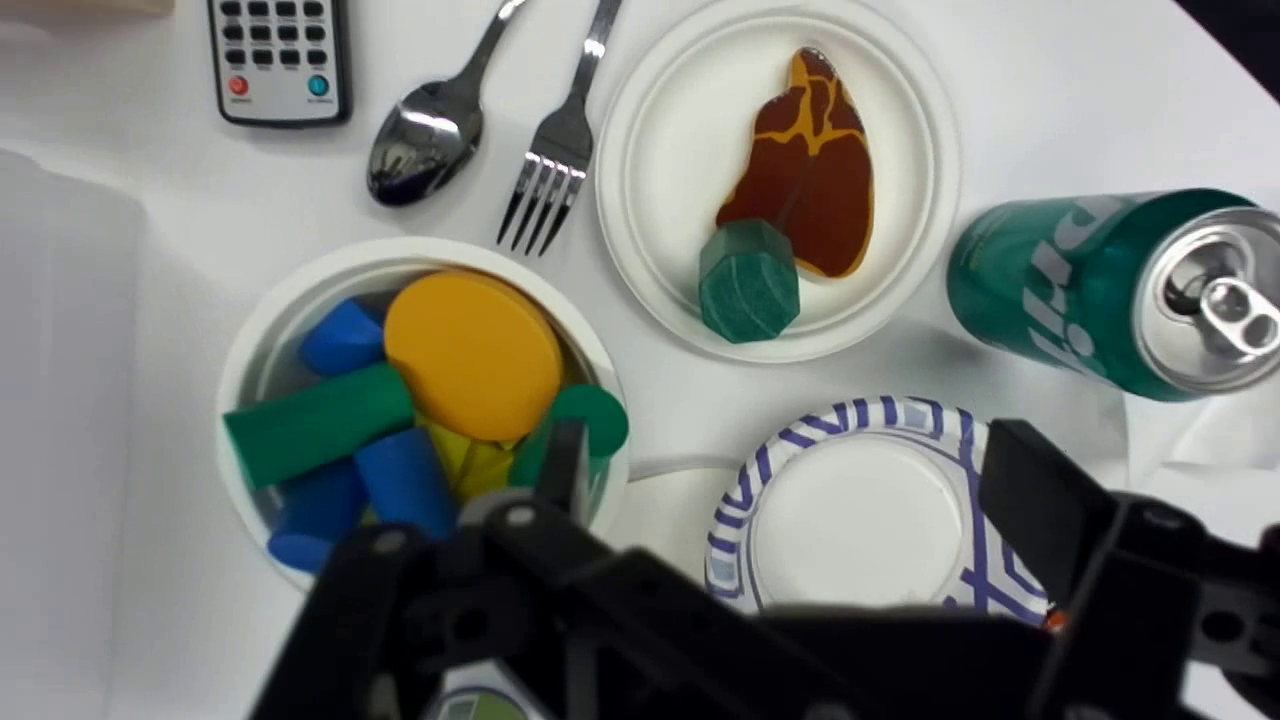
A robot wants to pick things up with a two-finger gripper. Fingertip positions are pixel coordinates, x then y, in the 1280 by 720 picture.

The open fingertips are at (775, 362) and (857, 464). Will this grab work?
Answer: Yes

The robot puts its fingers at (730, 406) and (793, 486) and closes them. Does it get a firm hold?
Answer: Yes

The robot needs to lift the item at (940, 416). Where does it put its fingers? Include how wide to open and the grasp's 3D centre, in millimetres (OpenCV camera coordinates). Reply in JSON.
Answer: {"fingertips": [[766, 391], [809, 457]], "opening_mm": 36, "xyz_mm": [63, 28, 324]}

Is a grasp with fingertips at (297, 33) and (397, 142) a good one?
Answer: No

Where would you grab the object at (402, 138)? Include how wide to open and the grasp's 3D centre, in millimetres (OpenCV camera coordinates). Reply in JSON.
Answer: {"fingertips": [[376, 95], [481, 193]], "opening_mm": 57, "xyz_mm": [-89, -90, 304]}

